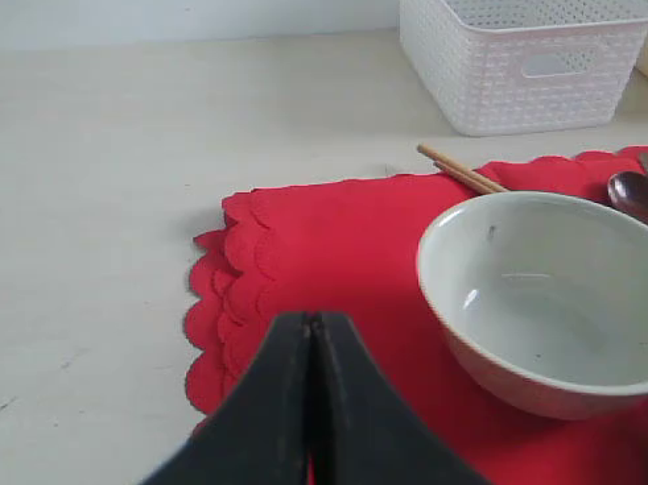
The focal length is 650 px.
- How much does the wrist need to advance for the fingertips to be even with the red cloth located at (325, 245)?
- 25.2 centimetres.
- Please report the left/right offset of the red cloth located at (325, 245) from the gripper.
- Right by 0.8 centimetres.
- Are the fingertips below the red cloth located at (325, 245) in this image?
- Yes.
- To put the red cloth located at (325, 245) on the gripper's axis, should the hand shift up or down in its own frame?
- Down.
